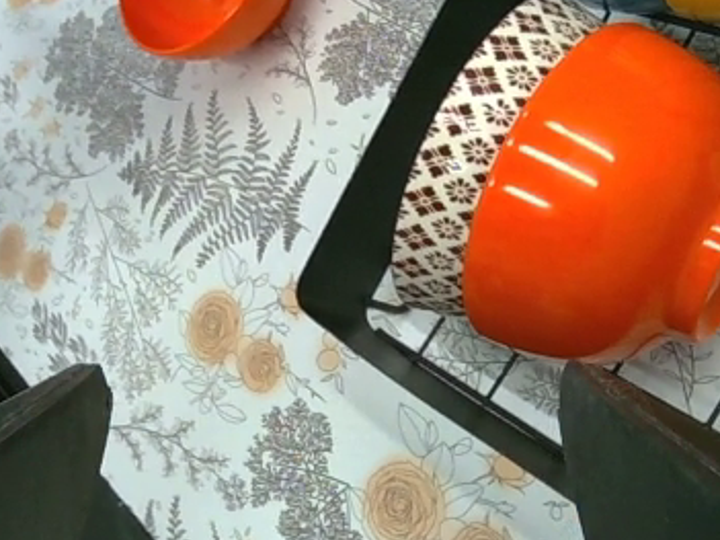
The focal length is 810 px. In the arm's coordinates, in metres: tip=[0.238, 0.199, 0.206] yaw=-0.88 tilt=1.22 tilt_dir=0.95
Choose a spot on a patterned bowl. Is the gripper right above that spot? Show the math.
Patterned bowl: at (536, 33)
Spot straight below the gripper: (632, 441)
Offset right in the picture ≈ 0.015 m, after correcting for the viewing angle (in raw pixels, the point is left of the landing spot)
Offset up in the picture ≈ 0.108 m
Picture right, in the arm's axes = (cos(yaw), sin(yaw)) = (cos(-0.88), sin(-0.88)) = (0.637, -0.771)
Picture up, in the arm's axes = (-sin(yaw), cos(yaw)) = (0.771, 0.637)
Move = offset right · picture right + offset up · picture up = 0.015 · (0.637, -0.771) + 0.108 · (0.771, 0.637) = (0.093, 0.057) m
Target = tip + move = (0.238, 0.199) + (0.093, 0.057) = (0.331, 0.256) m
Distance to move = √(0.093² + 0.057²) = 0.109 m
Lined up (within 0.02 m)? 0.109 ≥ 0.02, so no
